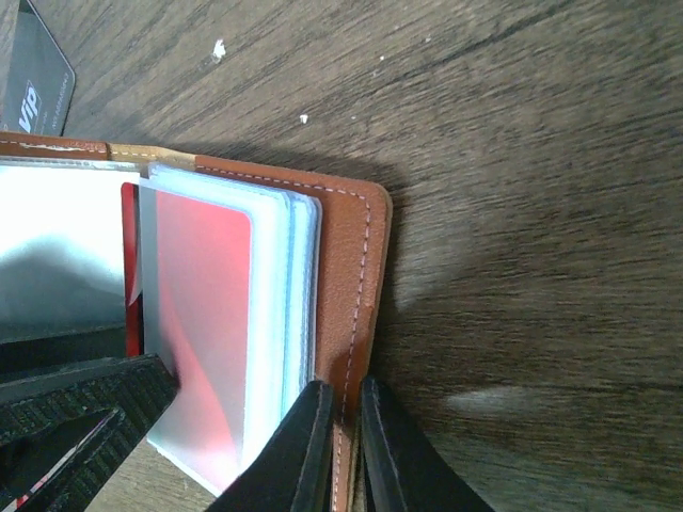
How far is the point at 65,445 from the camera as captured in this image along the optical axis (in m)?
0.116

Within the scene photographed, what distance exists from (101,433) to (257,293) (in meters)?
0.064

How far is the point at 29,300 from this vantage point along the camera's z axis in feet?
0.413

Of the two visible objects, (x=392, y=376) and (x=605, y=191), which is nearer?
(x=605, y=191)

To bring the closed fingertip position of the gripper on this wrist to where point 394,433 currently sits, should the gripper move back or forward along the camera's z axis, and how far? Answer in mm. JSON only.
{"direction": "back", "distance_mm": 28}

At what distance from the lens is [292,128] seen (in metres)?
0.099

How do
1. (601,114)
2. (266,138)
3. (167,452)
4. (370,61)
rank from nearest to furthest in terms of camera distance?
(601,114)
(370,61)
(266,138)
(167,452)

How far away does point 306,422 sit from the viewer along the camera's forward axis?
7.2cm

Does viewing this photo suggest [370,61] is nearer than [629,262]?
No

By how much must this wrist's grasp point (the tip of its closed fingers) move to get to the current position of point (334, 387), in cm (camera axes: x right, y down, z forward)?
(-0.3, -0.5, -0.1)

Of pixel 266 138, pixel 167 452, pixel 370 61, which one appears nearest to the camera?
pixel 370 61

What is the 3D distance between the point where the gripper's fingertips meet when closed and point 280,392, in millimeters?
16

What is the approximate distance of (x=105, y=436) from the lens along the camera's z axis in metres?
0.113

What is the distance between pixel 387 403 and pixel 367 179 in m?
0.046

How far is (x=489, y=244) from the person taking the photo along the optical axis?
0.076 meters

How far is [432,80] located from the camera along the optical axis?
78mm

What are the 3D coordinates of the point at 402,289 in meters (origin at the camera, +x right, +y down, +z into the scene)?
(0.013, 0.007, 0.088)

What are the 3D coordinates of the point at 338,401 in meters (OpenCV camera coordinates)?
(0.000, 0.033, 0.094)

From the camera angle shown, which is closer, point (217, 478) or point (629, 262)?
point (629, 262)

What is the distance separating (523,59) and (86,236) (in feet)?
0.403

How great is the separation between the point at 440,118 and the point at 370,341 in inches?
1.88

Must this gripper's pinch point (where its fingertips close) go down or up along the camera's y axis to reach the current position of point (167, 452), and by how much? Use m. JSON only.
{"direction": "down", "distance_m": 0.029}

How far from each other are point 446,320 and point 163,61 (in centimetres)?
11.1

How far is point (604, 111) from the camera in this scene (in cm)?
6.3

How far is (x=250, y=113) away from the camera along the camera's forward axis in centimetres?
10.7

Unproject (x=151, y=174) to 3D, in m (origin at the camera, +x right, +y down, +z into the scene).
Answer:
(-0.053, -0.023, 0.116)

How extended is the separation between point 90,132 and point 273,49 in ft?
0.330
